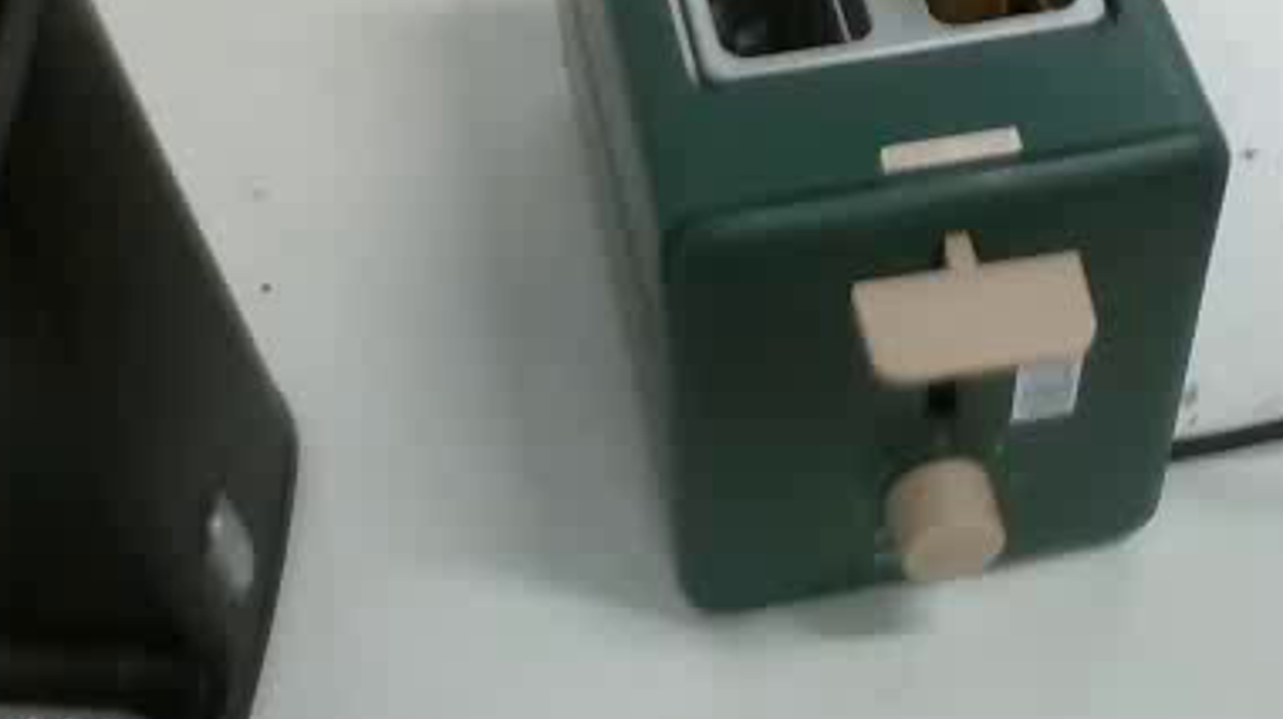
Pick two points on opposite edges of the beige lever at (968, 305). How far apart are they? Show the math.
True span ≈ 4.9 cm
Endpoints: (860, 323), (1087, 286)
Span in the image = √((1087 - 860)² + (323 - 286)²) = 230 px
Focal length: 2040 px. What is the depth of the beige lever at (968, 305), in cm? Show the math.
Depth = focal length × true span / span in the image = 2040 × 4.9 / 230 = 43.5 cm
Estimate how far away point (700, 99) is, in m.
0.44
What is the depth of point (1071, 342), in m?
0.43
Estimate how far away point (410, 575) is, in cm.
56.4
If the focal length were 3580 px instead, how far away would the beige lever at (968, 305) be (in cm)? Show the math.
Depth = focal length × true span / span in the image = 3580 × 4.9 / 230 = 76.3 cm
